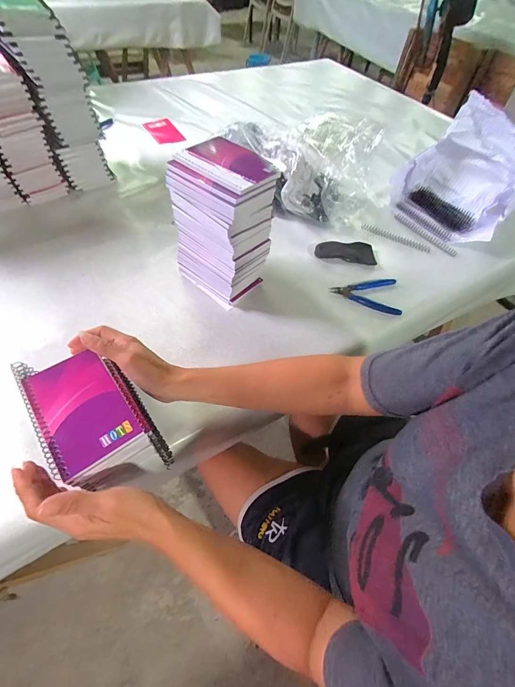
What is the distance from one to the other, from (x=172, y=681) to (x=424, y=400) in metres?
1.070

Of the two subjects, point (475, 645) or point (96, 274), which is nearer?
point (475, 645)

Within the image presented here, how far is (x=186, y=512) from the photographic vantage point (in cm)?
102.4

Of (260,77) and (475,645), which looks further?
(260,77)

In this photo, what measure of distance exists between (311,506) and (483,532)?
0.339m

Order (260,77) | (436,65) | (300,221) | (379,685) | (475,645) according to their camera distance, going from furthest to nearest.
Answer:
(436,65) → (260,77) → (300,221) → (379,685) → (475,645)

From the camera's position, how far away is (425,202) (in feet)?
2.407

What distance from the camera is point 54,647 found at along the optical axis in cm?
82.6

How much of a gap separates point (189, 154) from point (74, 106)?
1.217ft

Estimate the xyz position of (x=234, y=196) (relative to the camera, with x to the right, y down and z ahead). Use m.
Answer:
(-0.029, -0.180, 0.385)

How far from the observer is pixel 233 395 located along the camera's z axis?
367mm

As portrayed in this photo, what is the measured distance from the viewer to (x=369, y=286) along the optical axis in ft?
1.876

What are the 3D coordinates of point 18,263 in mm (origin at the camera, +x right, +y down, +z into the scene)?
(-427, -144, 561)

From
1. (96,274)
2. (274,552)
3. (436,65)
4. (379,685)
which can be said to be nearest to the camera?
(379,685)

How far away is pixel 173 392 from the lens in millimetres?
358

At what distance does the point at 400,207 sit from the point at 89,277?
26.62 inches

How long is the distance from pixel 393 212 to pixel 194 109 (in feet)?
2.283

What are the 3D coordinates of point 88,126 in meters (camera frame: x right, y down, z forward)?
(-0.340, -0.437, 0.631)

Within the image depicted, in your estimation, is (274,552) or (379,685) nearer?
(379,685)

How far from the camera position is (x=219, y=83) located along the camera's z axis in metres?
1.063

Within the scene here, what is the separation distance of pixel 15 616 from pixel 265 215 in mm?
1196

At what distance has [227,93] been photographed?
1.026 m

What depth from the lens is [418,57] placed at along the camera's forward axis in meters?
1.752
